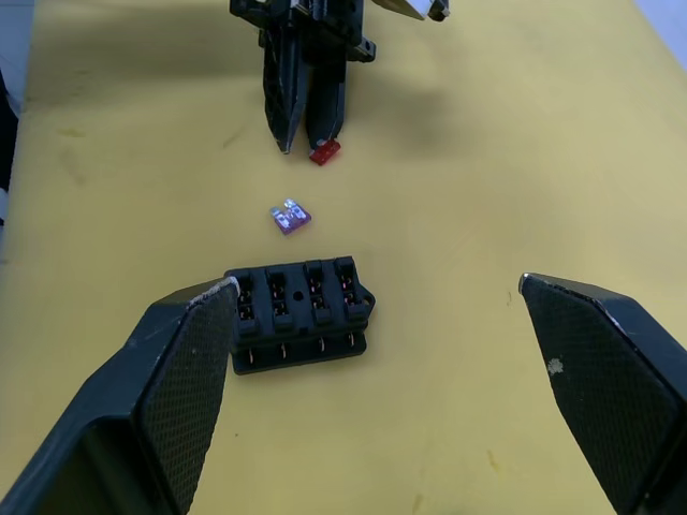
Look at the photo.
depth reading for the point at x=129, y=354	0.064 m
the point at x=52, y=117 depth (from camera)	0.245 m
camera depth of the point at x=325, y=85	0.275 m
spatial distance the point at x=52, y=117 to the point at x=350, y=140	0.181 m
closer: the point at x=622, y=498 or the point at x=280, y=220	the point at x=622, y=498
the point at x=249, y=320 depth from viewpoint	0.181 m
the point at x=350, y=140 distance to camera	0.279 m
